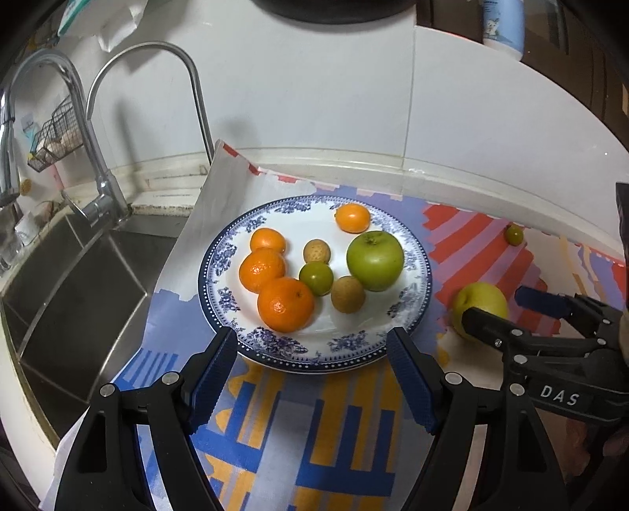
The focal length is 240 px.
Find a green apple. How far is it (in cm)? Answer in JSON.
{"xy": [374, 254], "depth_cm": 17.9}
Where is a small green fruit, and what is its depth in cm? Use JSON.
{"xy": [317, 275], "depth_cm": 19.2}
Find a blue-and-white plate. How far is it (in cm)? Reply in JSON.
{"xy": [337, 341], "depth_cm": 16.7}
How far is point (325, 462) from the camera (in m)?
0.115
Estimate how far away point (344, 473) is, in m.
0.109
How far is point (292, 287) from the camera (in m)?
0.168
